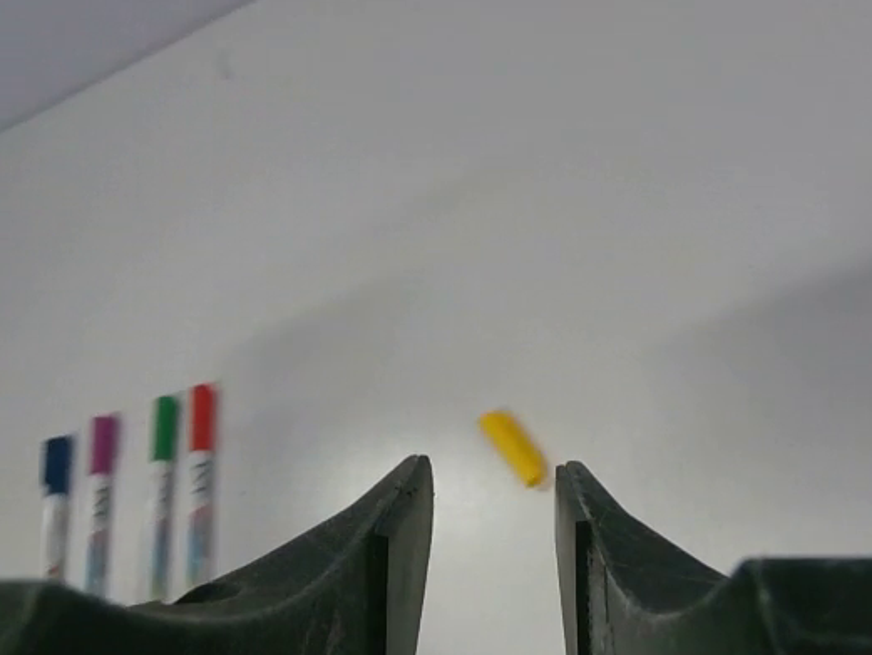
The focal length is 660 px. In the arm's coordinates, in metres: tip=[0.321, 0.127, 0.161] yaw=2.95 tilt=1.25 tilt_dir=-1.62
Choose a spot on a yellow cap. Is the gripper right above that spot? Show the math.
Yellow cap: pixel (511, 446)
Where the gripper would land: (653, 540)
Gap right in the image: about -0.062 m
Gap up in the image: about 0.044 m
Image right, in the arm's axes = (cos(yaw), sin(yaw)) = (cos(2.95), sin(2.95)) = (-0.982, 0.190)
Image up, in the arm's axes = (-sin(yaw), cos(yaw)) = (-0.190, -0.982)
Move = gap right * image right + gap up * image up = -0.062 * (-0.982, 0.190) + 0.044 * (-0.190, -0.982) = (0.053, -0.055) m
Target = tip + move = (0.321, 0.127) + (0.053, -0.055) = (0.374, 0.072) m
Distance to move = sqrt(0.053^2 + (-0.055)^2) = 0.076 m
Lined up (within 0.02 m)? 0.076 >= 0.02, so no
